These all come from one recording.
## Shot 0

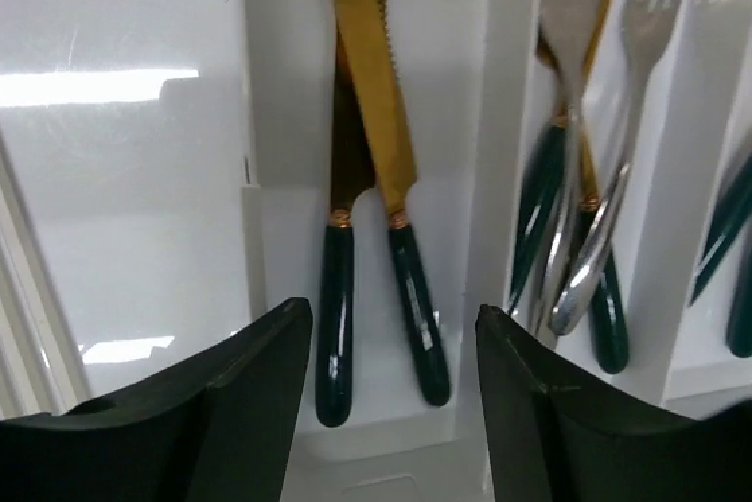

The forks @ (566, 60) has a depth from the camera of 181 mm.
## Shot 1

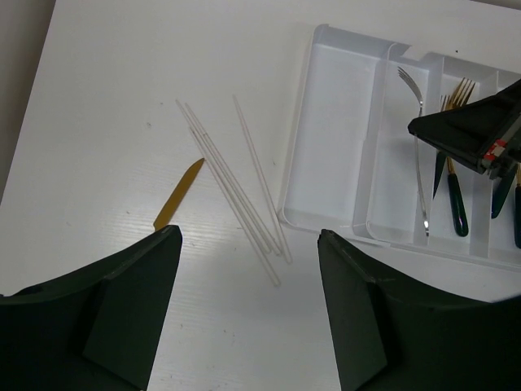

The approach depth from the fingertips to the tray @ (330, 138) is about 255 mm.
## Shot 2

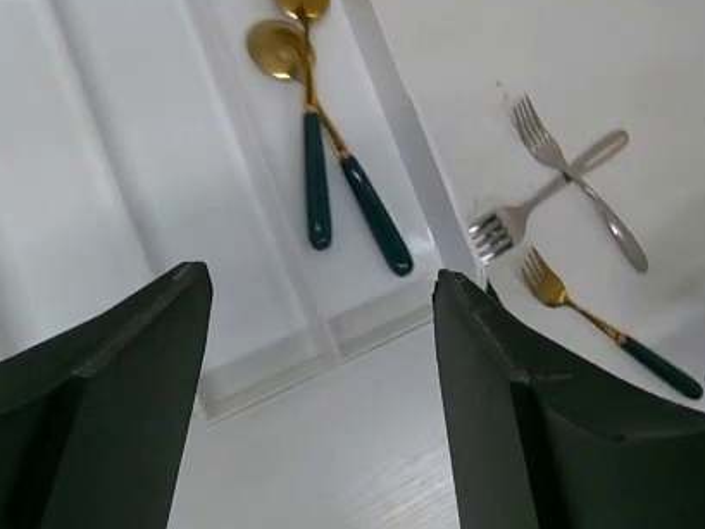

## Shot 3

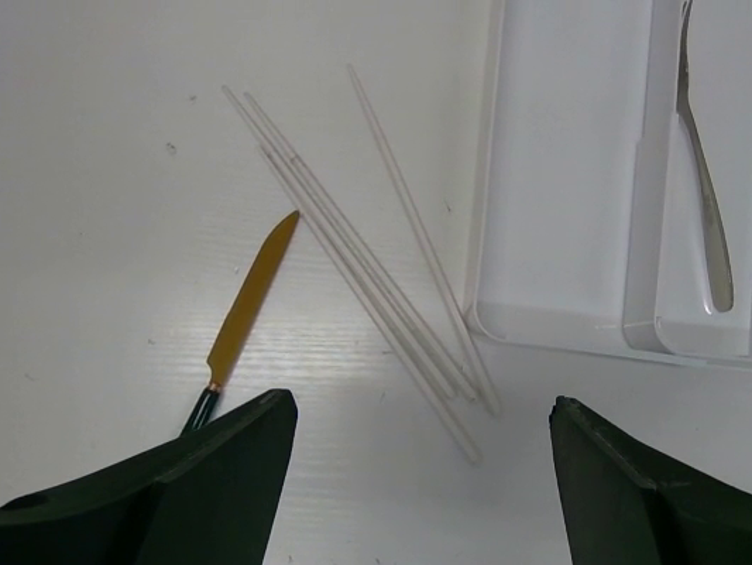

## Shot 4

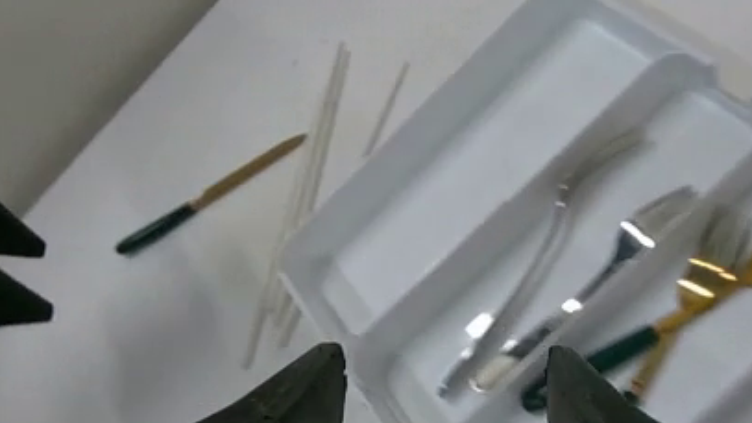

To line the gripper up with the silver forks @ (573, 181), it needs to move 65 mm right.
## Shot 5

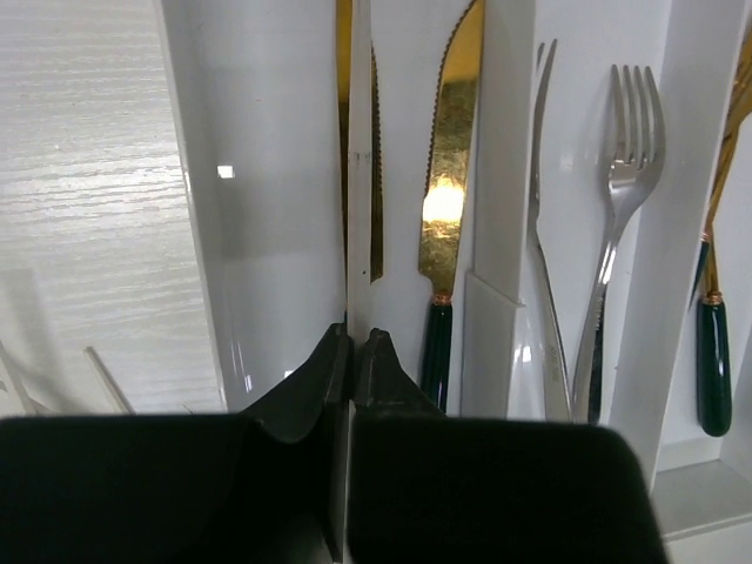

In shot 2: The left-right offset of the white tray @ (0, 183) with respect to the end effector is 180 mm left.
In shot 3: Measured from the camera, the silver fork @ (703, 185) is 346 mm away.
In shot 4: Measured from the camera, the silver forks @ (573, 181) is 433 mm away.
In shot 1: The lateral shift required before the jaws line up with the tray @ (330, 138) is 98 mm right.
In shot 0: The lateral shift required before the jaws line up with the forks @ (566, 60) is 59 mm right.
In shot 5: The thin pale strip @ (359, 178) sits 59 mm from the gripper's fingertips.
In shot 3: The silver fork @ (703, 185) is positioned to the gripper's right.
